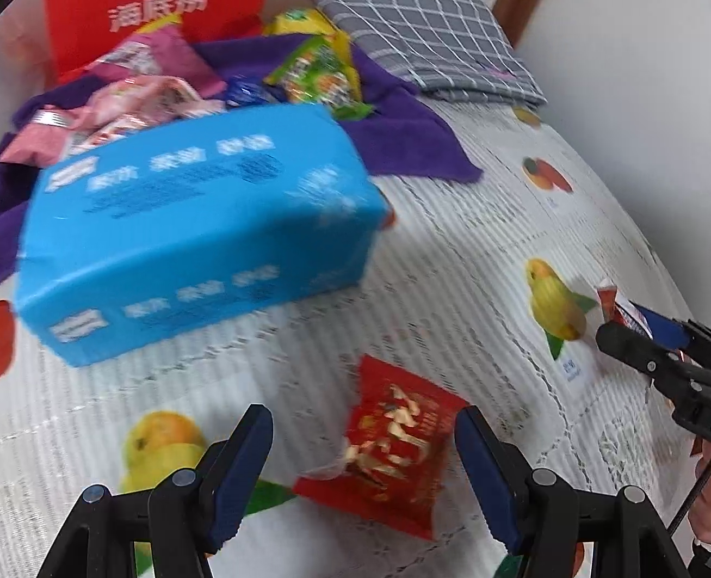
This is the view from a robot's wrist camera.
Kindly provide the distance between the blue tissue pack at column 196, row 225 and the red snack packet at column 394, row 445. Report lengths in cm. 10.2 cm
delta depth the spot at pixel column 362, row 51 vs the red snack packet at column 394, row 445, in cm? 17.6 cm
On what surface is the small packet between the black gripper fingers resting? It is resting on a white table covering with a fruit pattern.
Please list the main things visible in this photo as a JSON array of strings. ["blue pack with white print", "small shiny red packet", "assorted colourful packets", "purple cloth", "grey checked cloth", "white table covering with fruit pattern", "black gripper fingers"]
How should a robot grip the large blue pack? Gently, to avoid crushing or tearing it.
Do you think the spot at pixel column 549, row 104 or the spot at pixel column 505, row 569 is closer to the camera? the spot at pixel column 505, row 569
